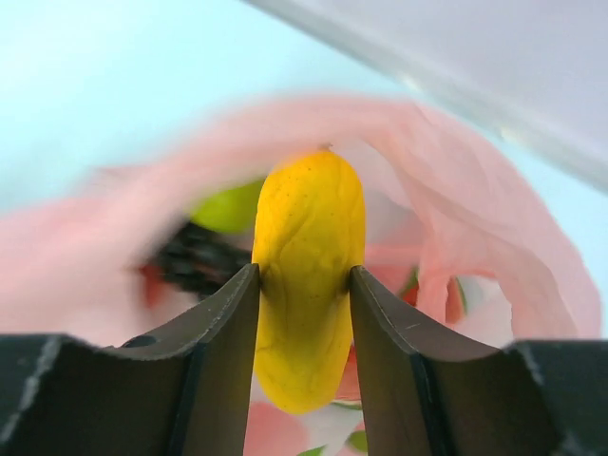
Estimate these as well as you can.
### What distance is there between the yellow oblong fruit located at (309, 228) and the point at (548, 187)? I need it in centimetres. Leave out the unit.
32.3

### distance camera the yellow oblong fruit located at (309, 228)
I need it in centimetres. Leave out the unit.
13.5

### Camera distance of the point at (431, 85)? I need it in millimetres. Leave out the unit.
375

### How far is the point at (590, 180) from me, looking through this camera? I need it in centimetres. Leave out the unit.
36.3

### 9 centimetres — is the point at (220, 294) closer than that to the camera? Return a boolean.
False

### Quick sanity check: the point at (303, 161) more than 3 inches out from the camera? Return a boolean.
True

